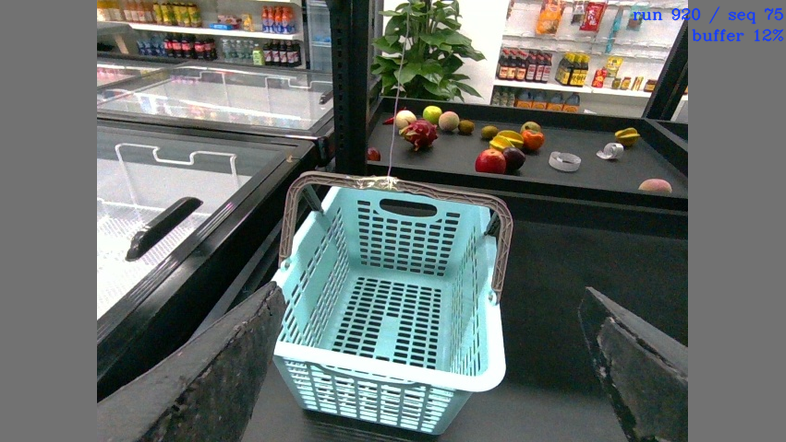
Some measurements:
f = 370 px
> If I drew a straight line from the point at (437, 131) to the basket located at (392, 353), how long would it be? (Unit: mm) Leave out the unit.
1165
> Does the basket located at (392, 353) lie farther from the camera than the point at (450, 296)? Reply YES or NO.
NO.
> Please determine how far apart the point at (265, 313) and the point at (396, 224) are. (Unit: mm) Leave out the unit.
637
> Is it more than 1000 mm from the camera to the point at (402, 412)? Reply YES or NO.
NO.
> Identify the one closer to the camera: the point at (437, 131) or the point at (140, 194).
point at (140, 194)
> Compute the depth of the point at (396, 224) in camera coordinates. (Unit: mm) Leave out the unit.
725
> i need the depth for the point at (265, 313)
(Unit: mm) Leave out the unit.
90
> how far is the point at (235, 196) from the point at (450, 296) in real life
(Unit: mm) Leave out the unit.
467
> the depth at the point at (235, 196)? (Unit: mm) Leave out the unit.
726
